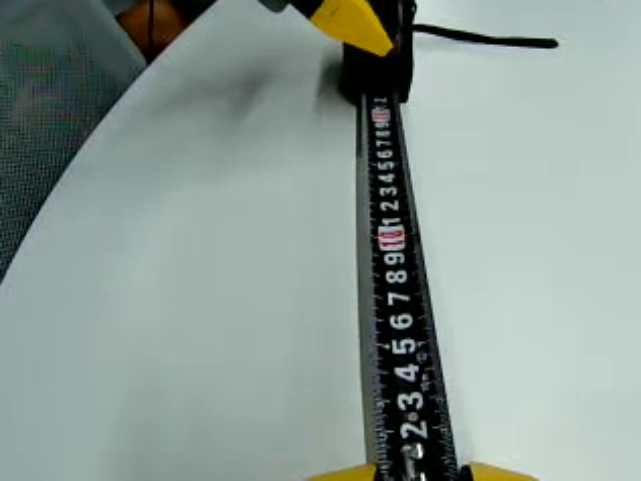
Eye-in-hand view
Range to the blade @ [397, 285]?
roughly 0.161 meters
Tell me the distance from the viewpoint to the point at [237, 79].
roughly 0.338 meters
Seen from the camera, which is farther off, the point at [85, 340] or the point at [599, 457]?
the point at [85, 340]
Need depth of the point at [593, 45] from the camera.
roughly 0.328 meters
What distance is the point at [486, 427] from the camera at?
roughly 0.127 meters
